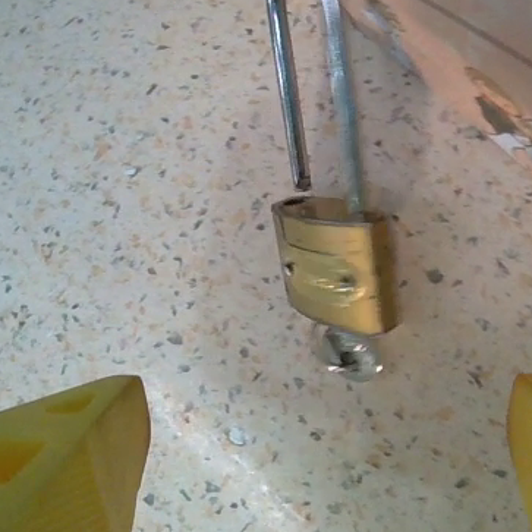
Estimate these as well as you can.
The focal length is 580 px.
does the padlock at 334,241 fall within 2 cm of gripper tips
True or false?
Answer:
False
